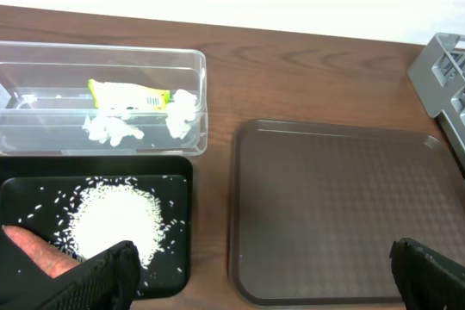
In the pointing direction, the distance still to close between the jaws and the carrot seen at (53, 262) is 16.4 centimetres.
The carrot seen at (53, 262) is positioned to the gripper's left.
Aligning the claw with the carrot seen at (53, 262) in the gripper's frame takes 24.5 centimetres to the left and 18.2 centimetres down.
